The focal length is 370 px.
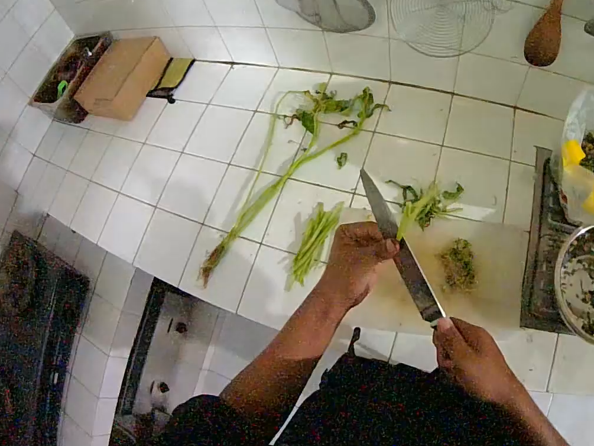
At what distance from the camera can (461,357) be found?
346 mm

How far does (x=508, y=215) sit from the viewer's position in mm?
639

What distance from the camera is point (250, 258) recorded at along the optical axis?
2.429ft

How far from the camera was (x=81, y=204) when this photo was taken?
94.5 cm

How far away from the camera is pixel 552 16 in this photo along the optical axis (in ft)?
1.40

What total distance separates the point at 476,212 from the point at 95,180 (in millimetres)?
1006

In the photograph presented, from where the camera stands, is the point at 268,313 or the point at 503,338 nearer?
the point at 503,338

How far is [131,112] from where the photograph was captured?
1006mm

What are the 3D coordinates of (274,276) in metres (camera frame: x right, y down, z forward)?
(-0.047, 0.104, 0.717)

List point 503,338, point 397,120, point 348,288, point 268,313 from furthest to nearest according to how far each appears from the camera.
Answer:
point 397,120 → point 268,313 → point 503,338 → point 348,288

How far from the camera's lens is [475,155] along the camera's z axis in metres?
0.70

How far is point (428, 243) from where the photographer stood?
2.112ft

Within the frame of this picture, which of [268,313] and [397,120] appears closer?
[268,313]

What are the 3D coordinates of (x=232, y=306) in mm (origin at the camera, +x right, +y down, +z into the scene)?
(-134, 167, 719)

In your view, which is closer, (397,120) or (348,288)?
(348,288)

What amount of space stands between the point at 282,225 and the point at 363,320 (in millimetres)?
248

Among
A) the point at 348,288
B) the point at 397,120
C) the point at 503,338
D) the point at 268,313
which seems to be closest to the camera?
the point at 348,288

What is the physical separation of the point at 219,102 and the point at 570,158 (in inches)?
32.94

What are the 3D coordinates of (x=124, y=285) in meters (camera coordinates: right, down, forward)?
(-0.544, 0.202, 1.039)

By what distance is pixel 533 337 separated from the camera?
54.3 cm

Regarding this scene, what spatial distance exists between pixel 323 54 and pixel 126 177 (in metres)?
0.62

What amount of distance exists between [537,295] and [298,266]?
46.5 cm

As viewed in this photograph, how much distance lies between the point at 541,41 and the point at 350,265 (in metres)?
0.53
